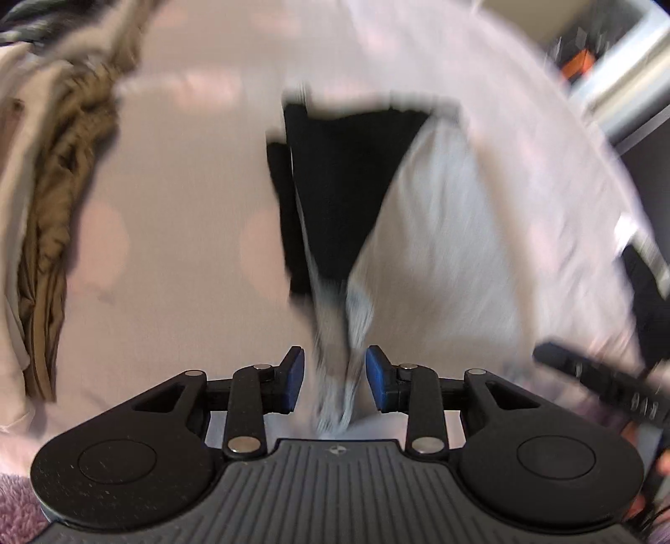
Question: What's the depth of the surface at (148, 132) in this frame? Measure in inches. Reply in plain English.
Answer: From the lens, the surface at (148, 132) is about 7.8 inches away.

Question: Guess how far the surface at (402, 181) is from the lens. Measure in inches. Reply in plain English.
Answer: The surface at (402, 181) has a depth from the camera of 8.9 inches.

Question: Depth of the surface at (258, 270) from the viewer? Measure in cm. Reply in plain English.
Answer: In camera coordinates, the surface at (258, 270) has a depth of 19.7 centimeters.

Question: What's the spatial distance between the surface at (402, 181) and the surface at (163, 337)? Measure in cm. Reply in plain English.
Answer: The direct distance between the surface at (402, 181) and the surface at (163, 337) works out to 19.9 centimeters.

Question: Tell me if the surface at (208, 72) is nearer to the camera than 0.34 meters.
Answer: Yes

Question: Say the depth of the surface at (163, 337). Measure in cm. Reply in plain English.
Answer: The surface at (163, 337) sits 16.4 centimeters from the camera.

